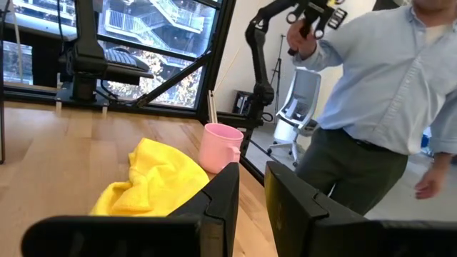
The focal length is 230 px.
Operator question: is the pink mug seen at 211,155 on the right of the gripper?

No

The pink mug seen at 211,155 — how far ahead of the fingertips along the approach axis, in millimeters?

341 mm

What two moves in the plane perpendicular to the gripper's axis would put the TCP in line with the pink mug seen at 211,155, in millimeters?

Left by 51 mm; down by 159 mm

